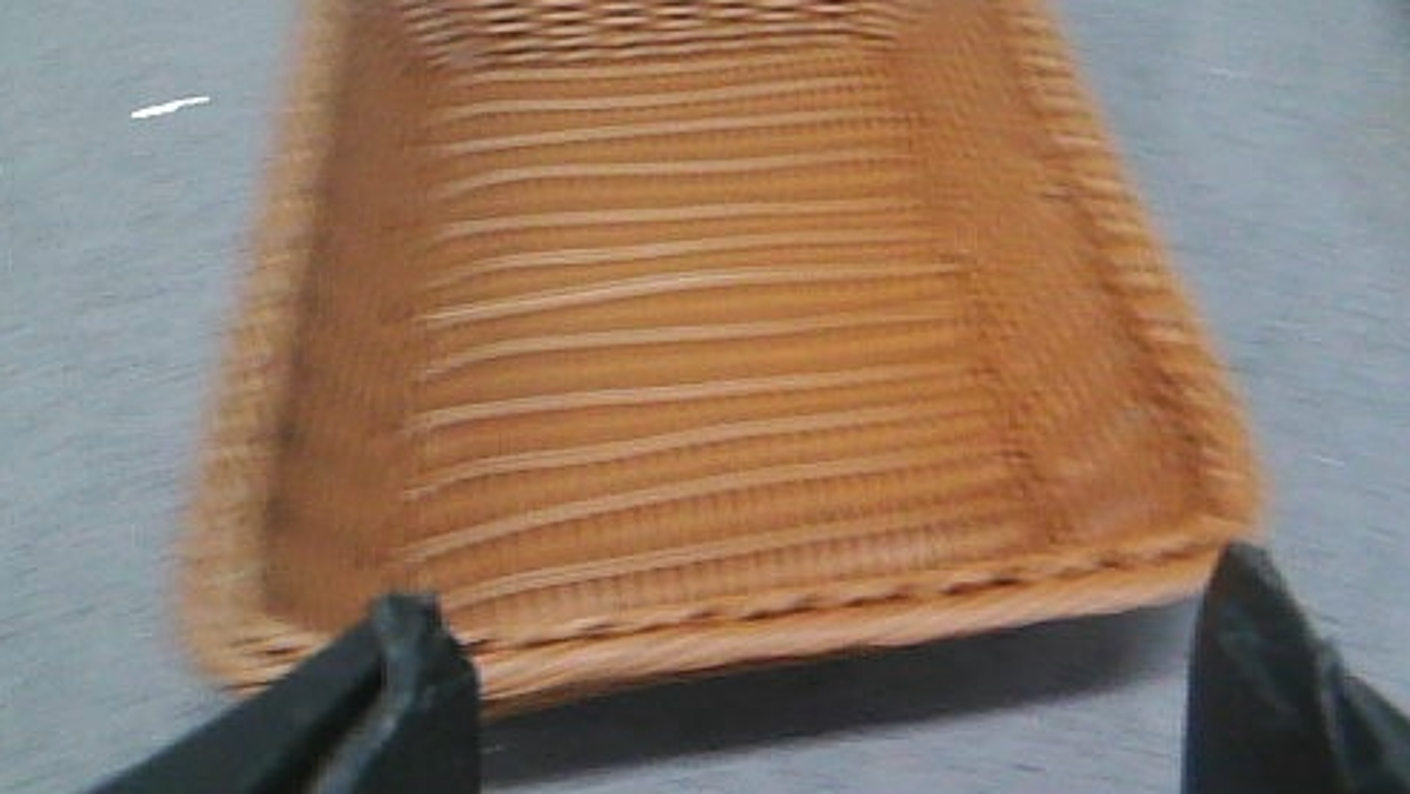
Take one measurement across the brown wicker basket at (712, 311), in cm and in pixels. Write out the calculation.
True span ≈ 23.9 cm
Edge pixels: (242, 315), (1157, 255)
Apparent span = √((1157 - 242)² + (315 - 255)²) = 917 px
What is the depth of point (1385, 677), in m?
0.37
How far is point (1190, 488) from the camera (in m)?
0.33
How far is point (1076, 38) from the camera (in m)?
0.59
